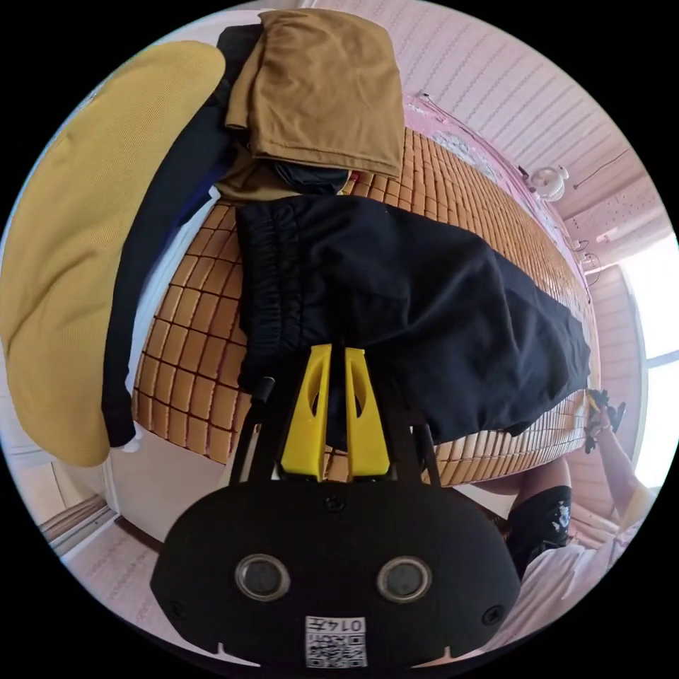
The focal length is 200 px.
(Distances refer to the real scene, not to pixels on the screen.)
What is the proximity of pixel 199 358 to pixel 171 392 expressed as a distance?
0.047m

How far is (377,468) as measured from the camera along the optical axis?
60 millimetres

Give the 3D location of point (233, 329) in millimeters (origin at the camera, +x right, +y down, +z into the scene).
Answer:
(-100, -15, 169)

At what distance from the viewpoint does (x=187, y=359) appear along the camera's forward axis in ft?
0.504

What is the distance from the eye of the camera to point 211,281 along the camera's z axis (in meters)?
0.169

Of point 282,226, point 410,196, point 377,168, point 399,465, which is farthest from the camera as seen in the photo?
point 410,196

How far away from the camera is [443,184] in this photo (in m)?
0.293

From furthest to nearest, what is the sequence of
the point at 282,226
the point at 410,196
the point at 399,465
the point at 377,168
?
the point at 410,196 > the point at 377,168 > the point at 282,226 > the point at 399,465

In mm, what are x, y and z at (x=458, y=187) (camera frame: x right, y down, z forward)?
(260, -350, 310)

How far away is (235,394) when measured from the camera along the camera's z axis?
16.0cm

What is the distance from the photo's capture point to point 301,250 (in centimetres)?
14.8

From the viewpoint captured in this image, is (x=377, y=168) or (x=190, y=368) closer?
(x=190, y=368)

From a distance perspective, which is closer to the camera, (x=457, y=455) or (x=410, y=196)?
(x=457, y=455)

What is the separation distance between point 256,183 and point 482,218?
1.424 ft

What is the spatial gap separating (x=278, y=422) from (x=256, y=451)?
0.015m

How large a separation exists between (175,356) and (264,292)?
113 mm

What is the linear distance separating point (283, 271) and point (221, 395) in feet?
0.400

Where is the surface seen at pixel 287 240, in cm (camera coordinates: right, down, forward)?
(-4.5, -8.7, 14.8)

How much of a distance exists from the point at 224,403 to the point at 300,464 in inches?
5.24

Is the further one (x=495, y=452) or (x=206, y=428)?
(x=495, y=452)

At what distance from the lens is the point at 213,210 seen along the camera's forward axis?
18.1 cm

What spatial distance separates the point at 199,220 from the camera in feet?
0.517

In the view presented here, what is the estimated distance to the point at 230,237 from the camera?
181 millimetres
